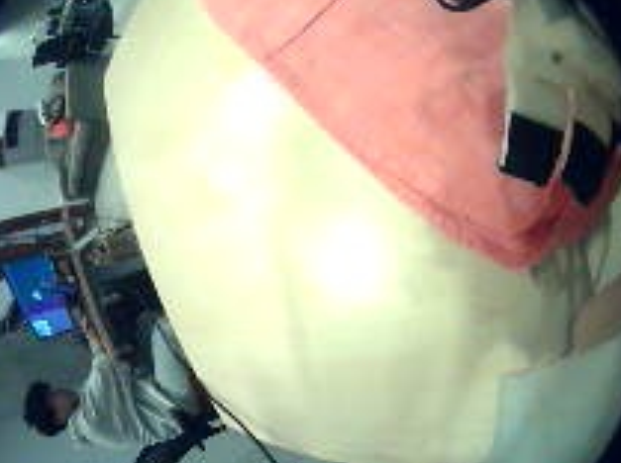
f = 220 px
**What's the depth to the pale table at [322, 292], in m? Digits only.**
0.16

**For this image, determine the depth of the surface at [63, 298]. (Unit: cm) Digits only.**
99

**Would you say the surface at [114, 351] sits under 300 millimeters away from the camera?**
no

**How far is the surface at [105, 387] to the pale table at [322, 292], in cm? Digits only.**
115

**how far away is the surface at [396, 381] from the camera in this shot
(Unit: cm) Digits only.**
14

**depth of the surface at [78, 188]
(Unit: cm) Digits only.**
225

